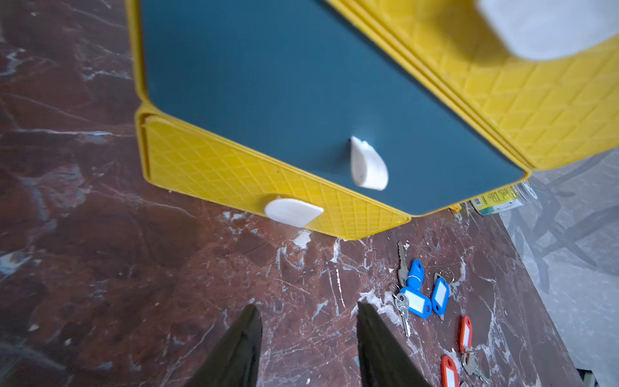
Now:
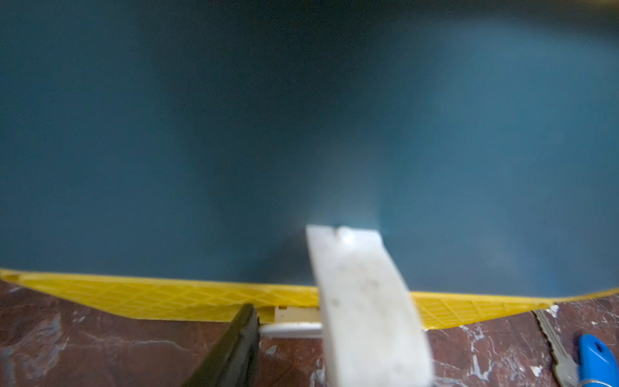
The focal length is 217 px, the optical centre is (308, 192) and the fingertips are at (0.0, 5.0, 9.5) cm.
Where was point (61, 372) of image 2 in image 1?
[89, 209]
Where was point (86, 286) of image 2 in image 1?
[183, 140]
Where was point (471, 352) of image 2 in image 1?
[364, 256]
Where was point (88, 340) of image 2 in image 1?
[110, 192]
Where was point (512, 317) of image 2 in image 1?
[389, 240]
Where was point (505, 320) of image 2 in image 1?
[384, 245]
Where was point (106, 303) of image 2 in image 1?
[166, 161]
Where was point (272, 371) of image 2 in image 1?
[255, 241]
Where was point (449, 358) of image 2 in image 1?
[353, 256]
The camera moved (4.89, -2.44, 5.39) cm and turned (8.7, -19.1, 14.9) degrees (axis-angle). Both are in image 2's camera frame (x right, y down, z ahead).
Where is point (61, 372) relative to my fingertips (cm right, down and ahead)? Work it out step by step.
Same point in image 1: (89, 209)
Lens distortion: small
With the camera's turn undone = (89, 209) rotated by (-8.7, 19.1, -14.9) degrees = (209, 273)
Parallax in x = 209 − 61 = 148 px
Pixels from centre = 209 − 308 = -99 px
Depth = (focal length × move right − pixels from centre × move ahead) ÷ parallax = (217 × 4.89 − (-99) × 5.39) ÷ 148 = (1061.13 − (-533.61)) ÷ 148 = 1594.74 ÷ 148 = 10.8 cm
Right of the camera ≈ -12.3 cm
Down from the camera ≈ 8.4 cm
From the fingertips = (right, down, depth) − fingertips = (-12.3, 8.4, 10.8) − (0.0, 5.0, 9.5) = (-12.3, 3.4, 1.3) cm
Between the fingers? no
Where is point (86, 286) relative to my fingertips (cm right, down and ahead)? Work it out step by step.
Same point in image 1: (183, 140)
Lens distortion: small
With the camera's turn undone = (183, 140) rotated by (-8.7, 19.1, -14.9) degrees = (263, 198)
Parallax in x = 263 − 86 = 177 px
Pixels from centre = 263 − 308 = -45 px
Depth = (focal length × move right − pixels from centre × move ahead) ÷ parallax = (217 × 4.89 − (-45) × 5.39) ÷ 177 = (1061.13 − (-242.55)) ÷ 177 = 1303.68 ÷ 177 = 7.4 cm
Right of the camera ≈ -7.6 cm
Down from the camera ≈ 3.0 cm
From the fingertips = (right, down, depth) − fingertips = (-7.6, 3.0, 7.4) − (0.0, 5.0, 9.5) = (-7.6, -2.0, -2.1) cm
Between the fingers? no
